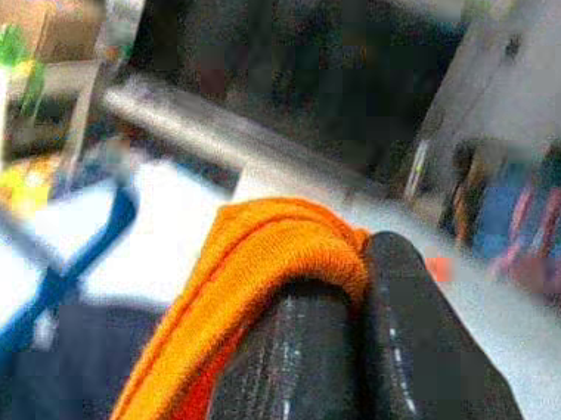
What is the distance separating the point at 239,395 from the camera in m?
0.062

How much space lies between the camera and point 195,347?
7.1 cm

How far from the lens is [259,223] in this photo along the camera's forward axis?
82mm

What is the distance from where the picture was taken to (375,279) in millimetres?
76

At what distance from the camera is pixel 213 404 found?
64 millimetres

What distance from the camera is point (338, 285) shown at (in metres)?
0.073

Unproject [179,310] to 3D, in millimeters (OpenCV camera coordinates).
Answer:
(-14, 14, 80)

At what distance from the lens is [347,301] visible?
72 millimetres

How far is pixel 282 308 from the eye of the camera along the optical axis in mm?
68

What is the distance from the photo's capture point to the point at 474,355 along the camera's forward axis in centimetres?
6.6
